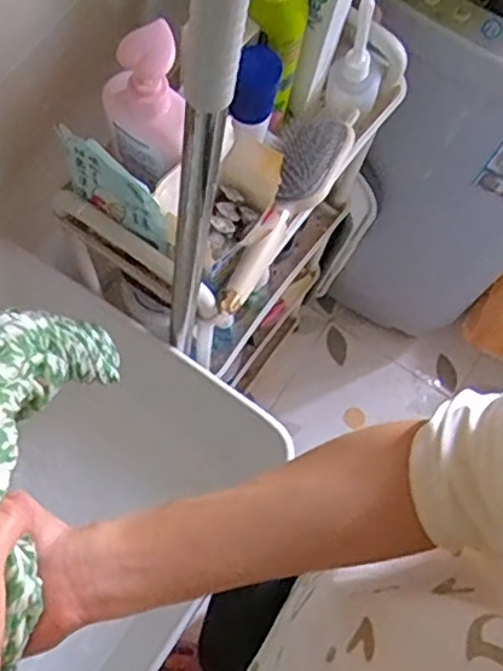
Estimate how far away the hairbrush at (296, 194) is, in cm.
61.1
